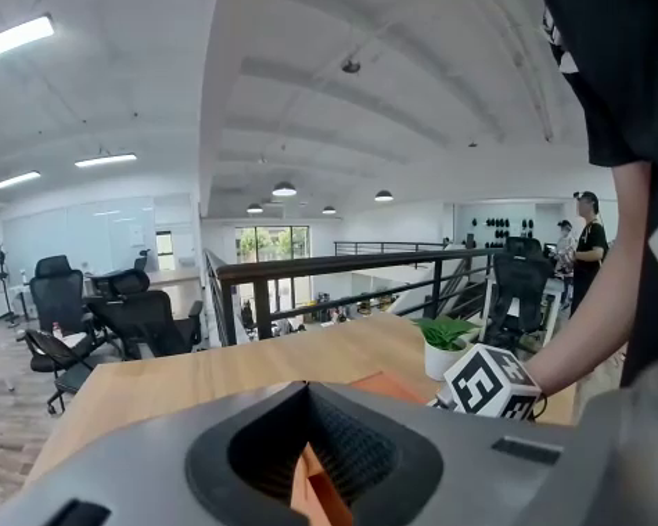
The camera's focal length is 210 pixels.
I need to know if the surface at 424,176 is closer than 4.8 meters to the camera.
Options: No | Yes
No
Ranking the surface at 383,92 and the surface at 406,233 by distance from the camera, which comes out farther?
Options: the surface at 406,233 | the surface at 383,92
the surface at 406,233
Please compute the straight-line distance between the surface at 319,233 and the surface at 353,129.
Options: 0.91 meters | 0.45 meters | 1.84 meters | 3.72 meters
3.72 meters
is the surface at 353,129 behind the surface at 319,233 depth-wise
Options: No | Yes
No
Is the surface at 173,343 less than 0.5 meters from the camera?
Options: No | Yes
No
